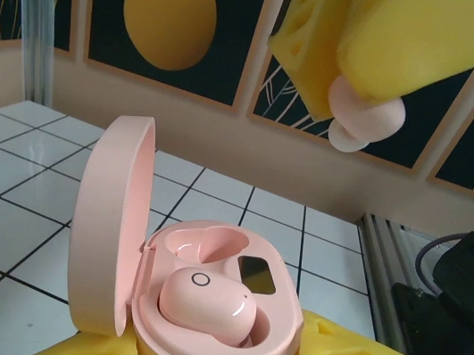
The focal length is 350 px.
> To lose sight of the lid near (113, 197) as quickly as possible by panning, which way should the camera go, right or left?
right
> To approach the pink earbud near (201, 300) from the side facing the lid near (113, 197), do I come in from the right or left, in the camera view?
left
